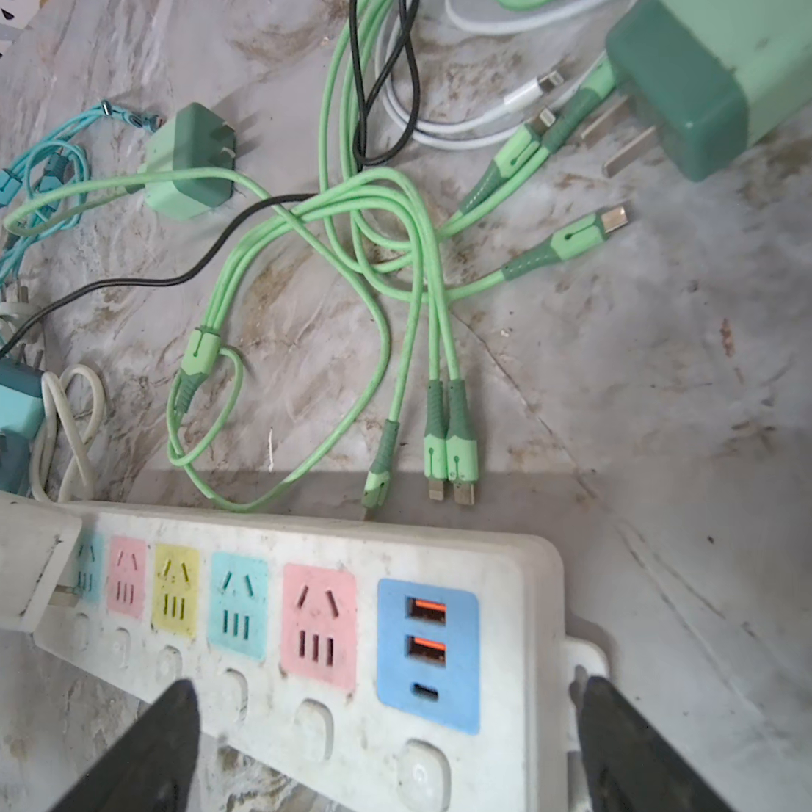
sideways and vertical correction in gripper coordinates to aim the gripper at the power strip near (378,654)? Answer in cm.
0.4 centimetres left, then 3.3 centimetres down
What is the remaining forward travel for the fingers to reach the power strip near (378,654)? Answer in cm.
around 3.8 centimetres
